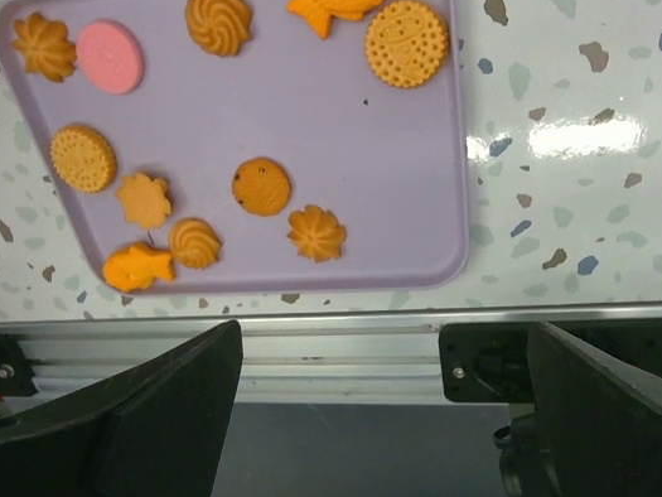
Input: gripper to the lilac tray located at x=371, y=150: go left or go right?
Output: For the lilac tray located at x=371, y=150, it's left.
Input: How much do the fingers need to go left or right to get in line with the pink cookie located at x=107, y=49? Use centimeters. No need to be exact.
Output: Something like 18 centimeters to the left.
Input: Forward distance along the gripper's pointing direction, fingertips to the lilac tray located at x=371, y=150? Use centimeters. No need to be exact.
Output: Looks like 19 centimeters.
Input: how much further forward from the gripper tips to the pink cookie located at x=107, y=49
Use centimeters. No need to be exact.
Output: Around 24 centimeters to go.
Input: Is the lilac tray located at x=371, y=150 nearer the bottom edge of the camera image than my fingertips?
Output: No.
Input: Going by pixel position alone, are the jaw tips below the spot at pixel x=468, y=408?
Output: No.
